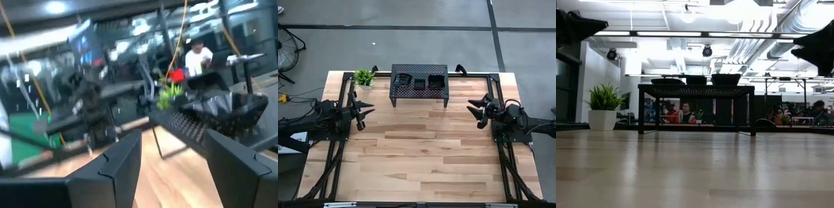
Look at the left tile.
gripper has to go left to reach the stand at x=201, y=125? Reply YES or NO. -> NO
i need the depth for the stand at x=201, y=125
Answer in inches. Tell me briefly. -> The distance between the lens and the stand at x=201, y=125 is 13.1 inches.
